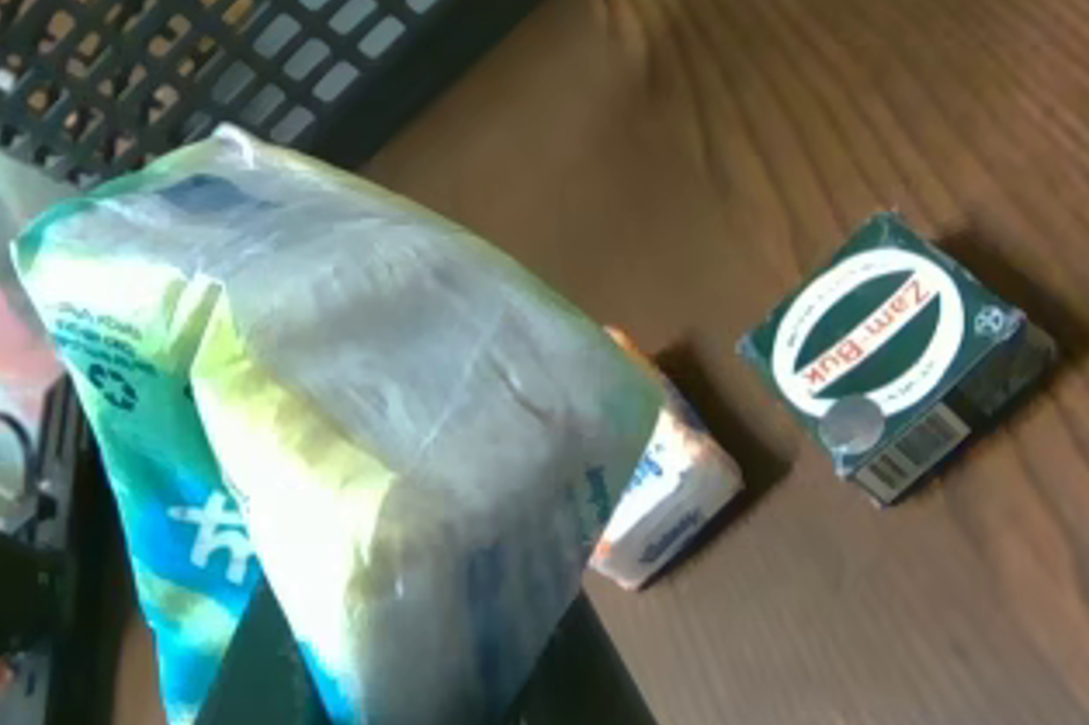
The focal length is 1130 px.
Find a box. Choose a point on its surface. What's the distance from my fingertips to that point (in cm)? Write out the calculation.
Where the fingertips would meet: pixel (376, 634), depth ≈ 9.5 cm
Box: pixel (893, 352), depth ≈ 31.4 cm
Ahead = object depth - fingertip depth = 31.4 - 9.5 = 21.9 cm
Right of the fingertips ≈ 14.4 cm
Down from the fingertips ≈ 0.2 cm
Total distance = sqrt(ahead^2 + right^2 + down^2) = sqrt(21.9^2 + 14.4^2 + 0.2^2) = 26.2 cm
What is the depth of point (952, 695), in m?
0.275
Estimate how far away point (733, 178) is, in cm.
43.4
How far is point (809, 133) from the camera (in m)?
0.417
